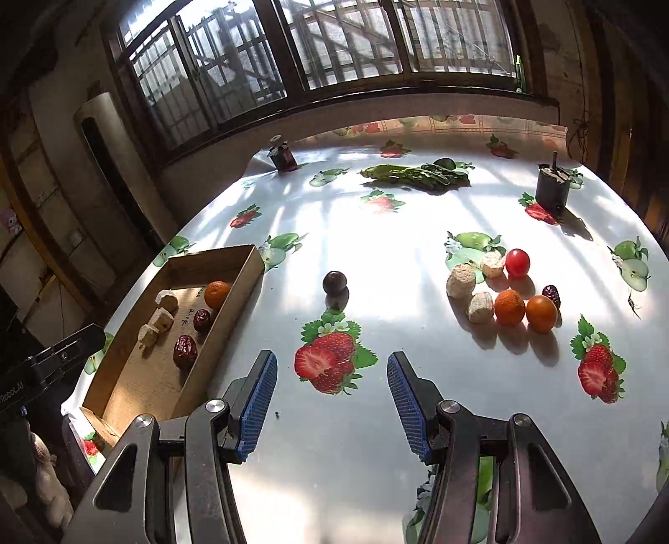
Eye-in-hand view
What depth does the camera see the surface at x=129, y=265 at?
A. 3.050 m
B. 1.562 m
B. 1.562 m
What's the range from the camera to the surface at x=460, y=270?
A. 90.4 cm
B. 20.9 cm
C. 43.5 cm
B. 20.9 cm
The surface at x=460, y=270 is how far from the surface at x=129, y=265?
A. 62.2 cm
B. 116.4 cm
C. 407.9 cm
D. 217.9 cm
D. 217.9 cm
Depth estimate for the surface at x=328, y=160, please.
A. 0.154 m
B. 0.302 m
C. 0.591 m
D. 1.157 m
C. 0.591 m
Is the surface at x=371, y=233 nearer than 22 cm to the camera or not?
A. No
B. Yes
A. No
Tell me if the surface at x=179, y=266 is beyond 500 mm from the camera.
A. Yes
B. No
B. No
